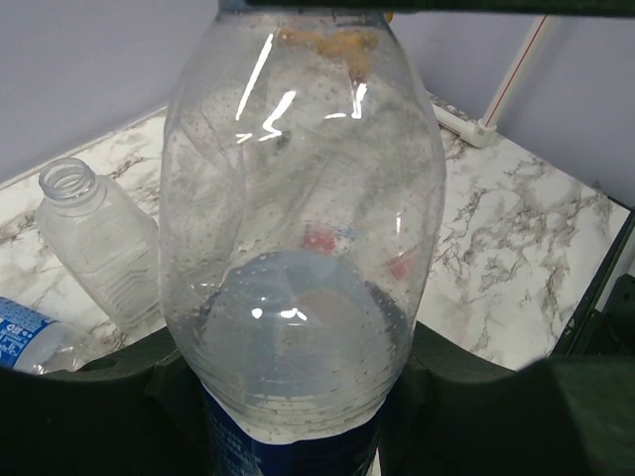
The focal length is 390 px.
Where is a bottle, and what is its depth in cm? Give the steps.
Location: (100, 235)
Edge pixels: (72, 274), (142, 211)
Size in pixels = √((142 - 72)² + (274 - 211)²) = 94 px
Real size ≈ 7.8 cm
Distance from the camera = focal length × real size / size in pixels = 390 × 7.8 / 94 = 32.4 cm
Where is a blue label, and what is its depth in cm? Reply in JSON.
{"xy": [312, 460], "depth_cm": 8.3}
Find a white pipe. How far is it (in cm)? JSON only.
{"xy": [537, 35], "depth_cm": 53.5}
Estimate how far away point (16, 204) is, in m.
0.54
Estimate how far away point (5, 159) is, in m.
0.55
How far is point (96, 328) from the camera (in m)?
0.46
